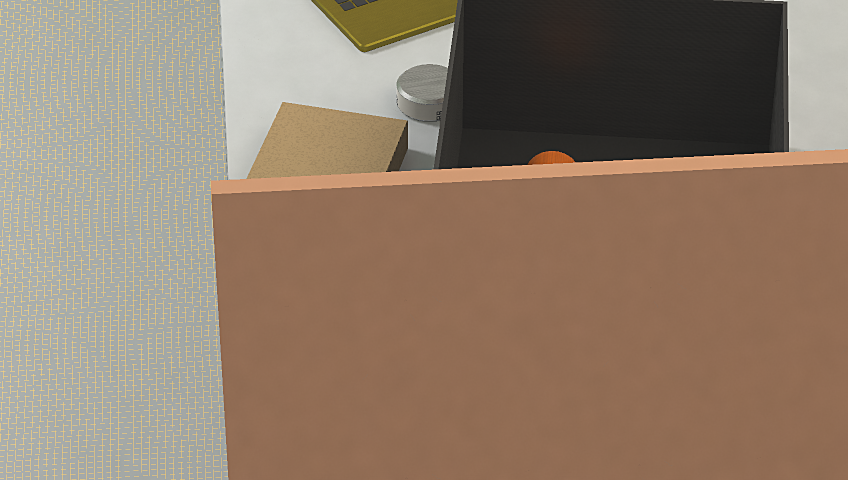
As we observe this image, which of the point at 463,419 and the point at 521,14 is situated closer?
the point at 463,419

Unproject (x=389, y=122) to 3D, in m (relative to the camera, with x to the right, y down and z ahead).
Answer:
(-0.043, -0.147, 3.613)

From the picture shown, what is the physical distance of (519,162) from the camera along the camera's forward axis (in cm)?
361.9

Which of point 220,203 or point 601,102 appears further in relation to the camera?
point 601,102

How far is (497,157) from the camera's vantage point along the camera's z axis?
3.627 metres

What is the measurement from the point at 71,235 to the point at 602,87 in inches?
45.76

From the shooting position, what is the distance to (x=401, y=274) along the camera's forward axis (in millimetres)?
2715

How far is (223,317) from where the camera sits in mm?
2731

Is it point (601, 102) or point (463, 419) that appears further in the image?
point (601, 102)

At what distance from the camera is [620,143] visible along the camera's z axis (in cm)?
365.0

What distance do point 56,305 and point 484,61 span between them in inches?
40.07

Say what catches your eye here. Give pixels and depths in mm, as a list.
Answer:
- can [422, 92]: 3679 mm

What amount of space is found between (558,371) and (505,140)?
0.882 m

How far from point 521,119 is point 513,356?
90.5cm

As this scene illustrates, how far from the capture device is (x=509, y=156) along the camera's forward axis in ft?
11.906

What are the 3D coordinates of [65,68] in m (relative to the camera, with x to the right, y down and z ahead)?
(-0.597, -0.285, 4.802)

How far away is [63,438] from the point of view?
411.5 cm

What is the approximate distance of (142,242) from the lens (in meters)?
4.452
